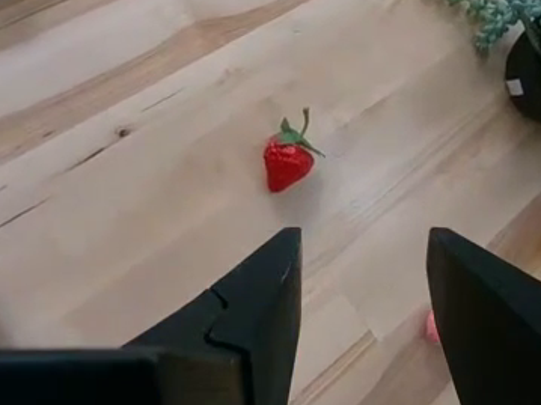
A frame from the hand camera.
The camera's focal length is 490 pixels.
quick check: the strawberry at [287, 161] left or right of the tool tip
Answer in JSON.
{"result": "left"}
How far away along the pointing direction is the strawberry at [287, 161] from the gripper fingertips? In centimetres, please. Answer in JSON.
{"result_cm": 19.0}
